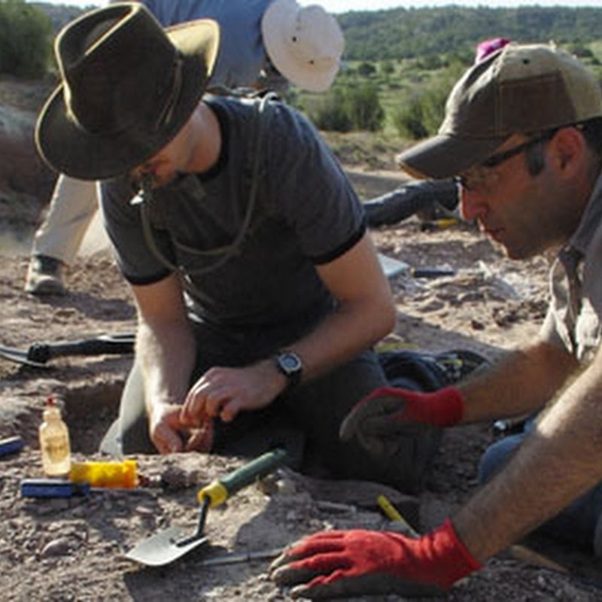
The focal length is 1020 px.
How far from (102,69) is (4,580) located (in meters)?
1.37

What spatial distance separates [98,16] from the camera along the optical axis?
115 inches

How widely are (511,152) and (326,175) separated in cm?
75

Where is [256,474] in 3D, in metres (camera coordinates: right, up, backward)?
(-0.13, -0.50, -2.93)

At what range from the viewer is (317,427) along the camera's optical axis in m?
3.59

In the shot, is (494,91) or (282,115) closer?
(494,91)

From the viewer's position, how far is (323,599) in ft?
7.95

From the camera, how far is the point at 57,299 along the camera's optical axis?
5.79 metres

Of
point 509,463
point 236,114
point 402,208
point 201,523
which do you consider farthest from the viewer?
point 402,208

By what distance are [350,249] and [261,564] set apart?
107 cm

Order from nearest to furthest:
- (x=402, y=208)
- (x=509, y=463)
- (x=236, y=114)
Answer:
(x=509, y=463) < (x=236, y=114) < (x=402, y=208)

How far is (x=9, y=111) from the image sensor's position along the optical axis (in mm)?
12203

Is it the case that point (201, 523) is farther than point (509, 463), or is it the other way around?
point (201, 523)

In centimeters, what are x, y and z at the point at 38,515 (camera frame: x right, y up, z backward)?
(-75, -61, -290)

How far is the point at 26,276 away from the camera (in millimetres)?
6246

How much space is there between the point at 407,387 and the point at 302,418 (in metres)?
0.42

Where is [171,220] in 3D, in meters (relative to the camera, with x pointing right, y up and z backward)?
(-0.42, 0.26, -3.28)

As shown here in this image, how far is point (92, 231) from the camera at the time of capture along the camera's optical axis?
779cm

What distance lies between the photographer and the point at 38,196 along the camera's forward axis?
36.4 ft

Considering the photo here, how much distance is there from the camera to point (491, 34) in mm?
69812

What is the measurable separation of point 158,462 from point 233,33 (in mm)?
2492

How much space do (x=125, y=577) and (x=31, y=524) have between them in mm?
410

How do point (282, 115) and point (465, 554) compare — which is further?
point (282, 115)
